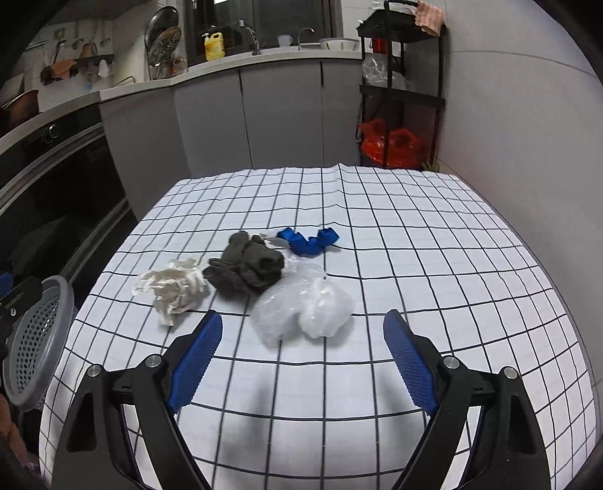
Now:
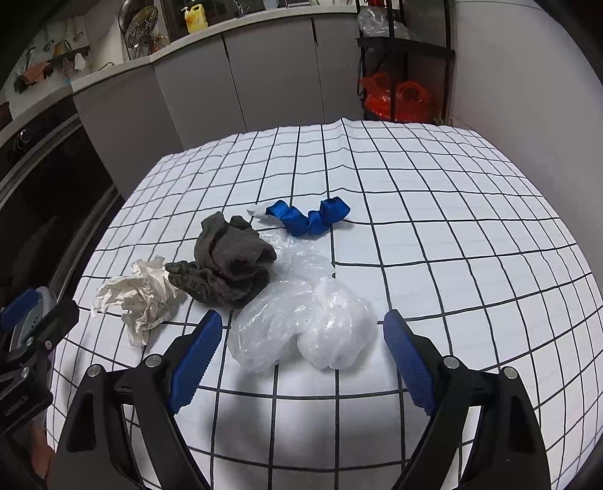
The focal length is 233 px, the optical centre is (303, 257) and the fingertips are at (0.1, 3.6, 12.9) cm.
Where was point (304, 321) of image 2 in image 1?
[304, 302]
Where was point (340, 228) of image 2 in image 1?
[331, 251]
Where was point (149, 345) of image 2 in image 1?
[174, 326]
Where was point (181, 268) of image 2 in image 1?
[221, 262]
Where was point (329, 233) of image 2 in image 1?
[323, 254]
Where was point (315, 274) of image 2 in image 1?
[313, 275]
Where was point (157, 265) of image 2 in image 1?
[188, 265]
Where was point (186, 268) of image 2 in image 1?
[223, 264]
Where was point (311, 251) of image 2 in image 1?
[309, 263]
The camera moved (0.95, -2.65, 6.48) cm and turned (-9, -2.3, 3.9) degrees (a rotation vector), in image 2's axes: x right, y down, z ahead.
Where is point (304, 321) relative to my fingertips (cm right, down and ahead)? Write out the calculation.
In image 1: (304, 302)
Lens distortion: small
Without the rotation = (304, 302) rotated by (9, 2.3, -3.9) degrees = (315, 264)
Disparity in y = 264 - 321 = -57 px
Pixels from centre = 264 - 257 = 7 px
Depth = (focal length * move down - pixels from centre * move ahead) / disparity = (233 * (-2.65) - 7 * 6.48) / (-57) = (-617.45 - 45.36) / (-57) = -662.81 / (-57) = 11.6 cm
Right of the camera = (x - centre x) * depth / focal length = (304 - 303) * 11.6 / 233 = 0.0 cm
Down from the camera = (y - centre y) * depth / focal length = (321 - 257) * 11.6 / 233 = 3.2 cm
From the fingertips = (right, down, depth) - fingertips = (0.0, 3.2, 11.6) - (0.1, 3.6, 12.9) = (-0.1, -0.4, -1.3) cm
Would closing now pinch that exact spot? yes
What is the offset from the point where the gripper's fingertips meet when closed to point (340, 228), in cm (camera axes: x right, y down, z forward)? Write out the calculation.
In image 1: (331, 251)
Lens distortion: small
Without the rotation = (331, 251) rotated by (9, 2.3, -3.9) degrees = (339, 212)
Disparity in y = 212 - 228 = -16 px
Pixels from centre = 212 - 257 = -45 px
Depth = (focal length * move down - pixels from centre * move ahead) / disparity = (233 * (-2.65) - (-45) * 6.48) / (-16) = (-617.45 - (-291.6)) / (-16) = -325.85 / (-16) = 20.4 cm
Right of the camera = (x - centre x) * depth / focal length = (340 - 303) * 20.4 / 233 = 3.2 cm
Down from the camera = (y - centre y) * depth / focal length = (228 - 257) * 20.4 / 233 = -2.5 cm
From the fingertips = (right, down, depth) - fingertips = (3.2, -2.5, 20.4) - (0.1, 3.6, 12.9) = (3.1, -6.1, 7.5) cm
Would closing now pinch that exact spot? no
